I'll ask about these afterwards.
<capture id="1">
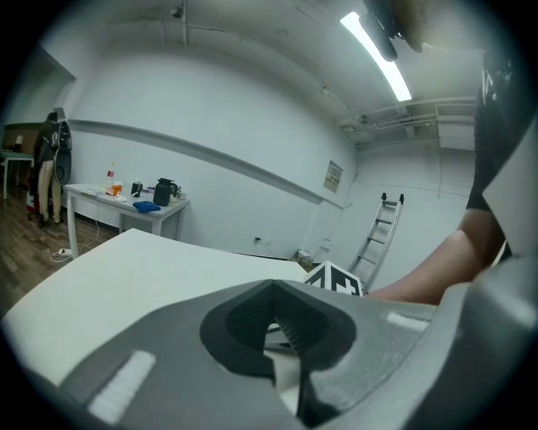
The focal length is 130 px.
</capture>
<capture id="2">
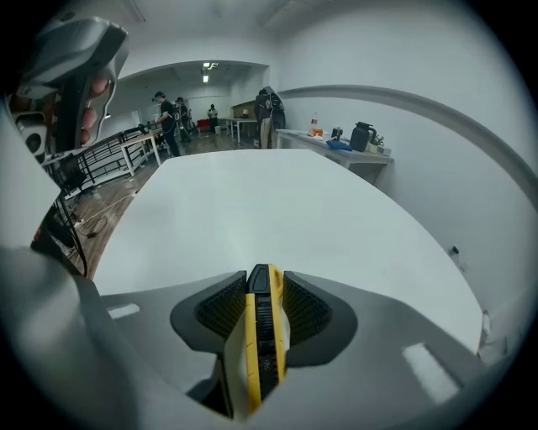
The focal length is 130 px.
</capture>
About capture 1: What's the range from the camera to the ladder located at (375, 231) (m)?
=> 1.91
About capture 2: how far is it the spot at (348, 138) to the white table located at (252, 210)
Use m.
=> 1.97
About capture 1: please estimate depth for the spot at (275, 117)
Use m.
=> 1.66
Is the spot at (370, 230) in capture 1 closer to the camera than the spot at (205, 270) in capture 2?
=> Nope.
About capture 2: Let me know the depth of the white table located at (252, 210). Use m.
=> 0.21
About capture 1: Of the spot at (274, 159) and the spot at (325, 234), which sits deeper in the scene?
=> spot at (325, 234)
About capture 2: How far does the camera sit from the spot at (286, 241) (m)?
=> 0.17
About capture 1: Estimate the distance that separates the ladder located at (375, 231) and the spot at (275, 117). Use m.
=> 2.58
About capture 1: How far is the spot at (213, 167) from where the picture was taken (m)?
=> 1.60
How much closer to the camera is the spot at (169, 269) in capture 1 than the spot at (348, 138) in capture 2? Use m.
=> 1.14
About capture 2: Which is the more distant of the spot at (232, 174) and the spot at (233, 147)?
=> spot at (233, 147)
